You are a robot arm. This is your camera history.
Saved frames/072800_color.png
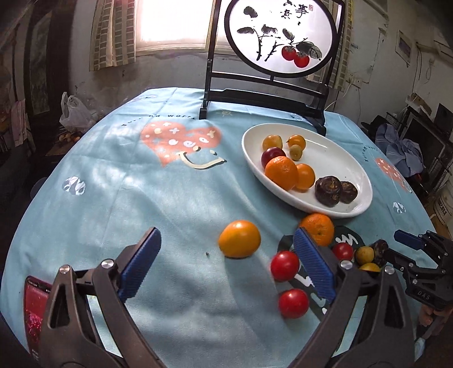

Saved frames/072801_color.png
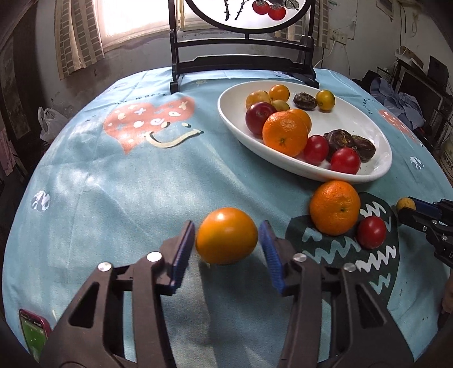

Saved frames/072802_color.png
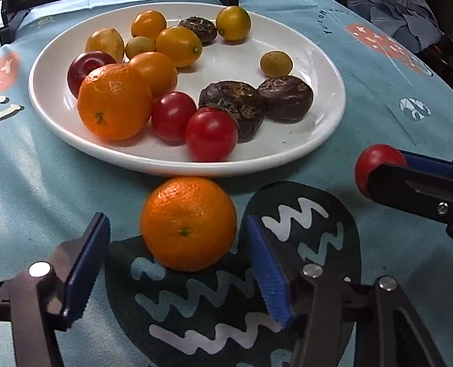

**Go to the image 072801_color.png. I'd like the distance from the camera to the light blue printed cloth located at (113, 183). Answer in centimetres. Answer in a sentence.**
From the lens, the light blue printed cloth located at (113, 183) is about 15.7 cm away.

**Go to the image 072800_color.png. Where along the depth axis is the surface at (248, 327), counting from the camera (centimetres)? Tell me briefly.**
The depth of the surface at (248, 327) is 11.4 cm.

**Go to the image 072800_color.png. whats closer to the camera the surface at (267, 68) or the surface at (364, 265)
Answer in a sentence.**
Of the surface at (267, 68) and the surface at (364, 265), nearest the camera position is the surface at (364, 265).

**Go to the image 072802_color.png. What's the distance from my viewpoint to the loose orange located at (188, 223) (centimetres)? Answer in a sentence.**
The estimated depth of the loose orange located at (188, 223) from the camera is 11.1 cm.

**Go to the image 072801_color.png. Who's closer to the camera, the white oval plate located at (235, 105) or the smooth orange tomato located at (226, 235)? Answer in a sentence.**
Of the white oval plate located at (235, 105) and the smooth orange tomato located at (226, 235), the lower depth value goes to the smooth orange tomato.

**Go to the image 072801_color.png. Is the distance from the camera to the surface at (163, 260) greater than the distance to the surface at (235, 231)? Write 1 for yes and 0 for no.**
0

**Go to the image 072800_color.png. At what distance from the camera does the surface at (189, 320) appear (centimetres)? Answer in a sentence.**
Measured from the camera, the surface at (189, 320) is 11.4 cm away.

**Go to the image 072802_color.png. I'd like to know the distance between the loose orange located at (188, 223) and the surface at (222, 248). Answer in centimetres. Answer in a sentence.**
Measured in 3D, the distance from the loose orange located at (188, 223) to the surface at (222, 248) is 2.0 cm.

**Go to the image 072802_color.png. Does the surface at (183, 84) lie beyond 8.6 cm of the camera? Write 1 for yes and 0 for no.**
1

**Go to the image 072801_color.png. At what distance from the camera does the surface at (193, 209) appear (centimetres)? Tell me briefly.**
The scene depth at the surface at (193, 209) is 14.2 cm.

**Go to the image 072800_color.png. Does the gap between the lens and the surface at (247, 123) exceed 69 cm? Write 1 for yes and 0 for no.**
0

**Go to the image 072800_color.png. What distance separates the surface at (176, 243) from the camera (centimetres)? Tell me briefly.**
The depth of the surface at (176, 243) is 17.1 cm.

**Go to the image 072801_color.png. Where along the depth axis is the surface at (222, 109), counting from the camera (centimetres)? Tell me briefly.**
The depth of the surface at (222, 109) is 19.8 cm.

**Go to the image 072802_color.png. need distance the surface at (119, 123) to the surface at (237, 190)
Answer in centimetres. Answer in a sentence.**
The Euclidean distance from the surface at (119, 123) to the surface at (237, 190) measures 7.8 cm.

